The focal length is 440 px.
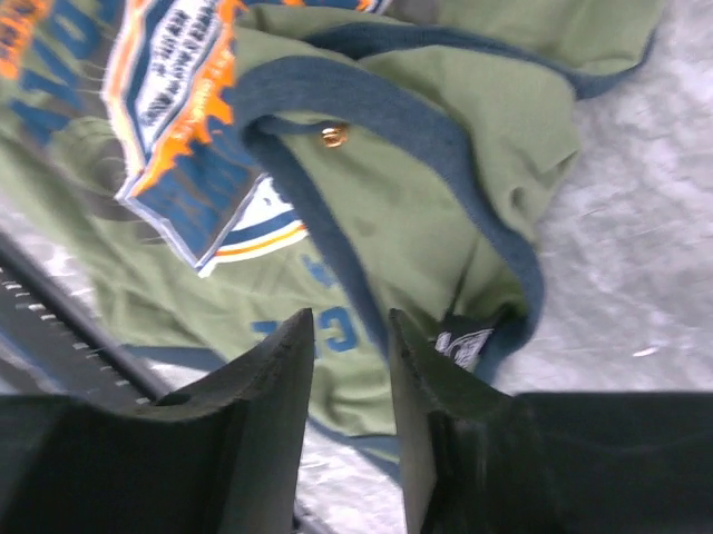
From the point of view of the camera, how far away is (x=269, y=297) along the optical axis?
23.6cm

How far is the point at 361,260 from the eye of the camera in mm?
203

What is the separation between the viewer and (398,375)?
10.6 cm

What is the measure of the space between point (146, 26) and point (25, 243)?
192 millimetres

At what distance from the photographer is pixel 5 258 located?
0.304 metres

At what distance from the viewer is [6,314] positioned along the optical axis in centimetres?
32.8

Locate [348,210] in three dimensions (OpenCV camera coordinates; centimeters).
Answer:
(-0.8, -2.3, 18.9)

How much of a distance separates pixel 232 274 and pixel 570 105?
17.5 centimetres

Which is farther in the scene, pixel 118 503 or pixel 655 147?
pixel 655 147

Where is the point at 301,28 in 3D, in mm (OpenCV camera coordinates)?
(-24, -86, 159)

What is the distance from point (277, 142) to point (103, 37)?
0.096m

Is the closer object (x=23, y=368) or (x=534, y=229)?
(x=534, y=229)

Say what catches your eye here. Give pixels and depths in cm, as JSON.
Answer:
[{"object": "tiny reddish-gold metal brooch", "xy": [332, 136], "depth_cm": 17.3}]

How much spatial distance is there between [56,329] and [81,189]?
162mm

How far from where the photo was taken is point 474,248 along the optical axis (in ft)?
0.621

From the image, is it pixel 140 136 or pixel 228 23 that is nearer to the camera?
pixel 228 23

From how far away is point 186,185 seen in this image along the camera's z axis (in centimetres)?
21.5

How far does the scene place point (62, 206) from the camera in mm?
225
